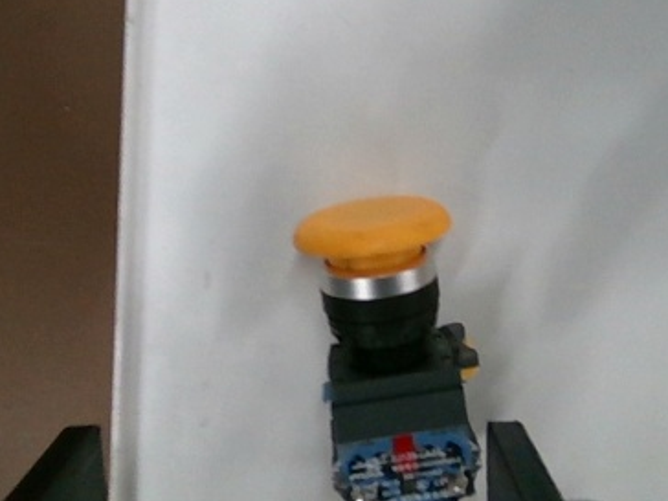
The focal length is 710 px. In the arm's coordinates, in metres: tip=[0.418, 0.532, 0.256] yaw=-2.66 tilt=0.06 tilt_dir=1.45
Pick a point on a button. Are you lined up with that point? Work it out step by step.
Button: pixel (386, 344)
Spot straight below the gripper: (311, 345)
Offset right in the picture ≈ 0.021 m
Offset up in the picture ≈ 0.013 m
Picture right, in the arm's axes = (cos(yaw), sin(yaw)) = (cos(-2.66), sin(-2.66)) = (-0.886, -0.463)
Picture up, in the arm's axes = (-sin(yaw), cos(yaw)) = (0.463, -0.886)
Move = offset right · picture right + offset up · picture up = 0.021 · (-0.886, -0.463) + 0.013 · (0.463, -0.886) = (-0.013, -0.021) m
Target = tip + move = (0.418, 0.532) + (-0.013, -0.021) = (0.405, 0.511) m
Distance to move = √((-0.013)² + (-0.021)²) = 0.025 m
Lined up (within 0.02 m)? 0.025 ≥ 0.02, so no
